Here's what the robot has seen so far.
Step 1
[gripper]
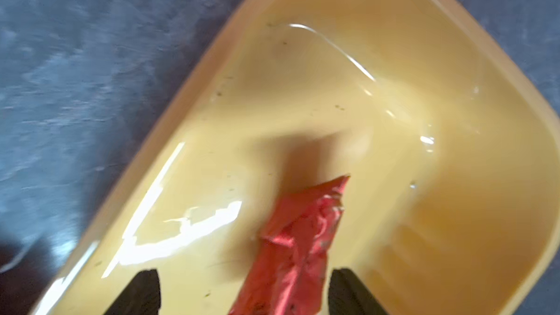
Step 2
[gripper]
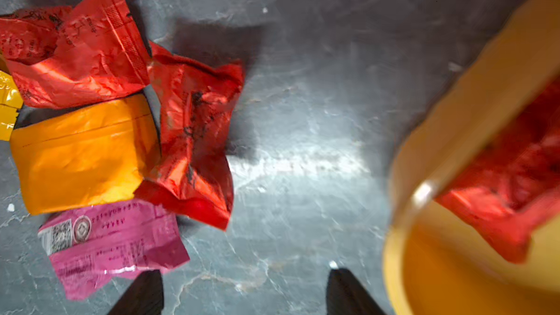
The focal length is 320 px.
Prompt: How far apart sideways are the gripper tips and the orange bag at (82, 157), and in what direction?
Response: left 9.6 cm

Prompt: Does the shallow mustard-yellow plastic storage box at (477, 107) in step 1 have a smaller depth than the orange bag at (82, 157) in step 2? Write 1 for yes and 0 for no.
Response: 1

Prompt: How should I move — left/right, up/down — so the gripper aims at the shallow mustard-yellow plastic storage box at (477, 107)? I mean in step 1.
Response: right 10.4 cm, up 2.7 cm

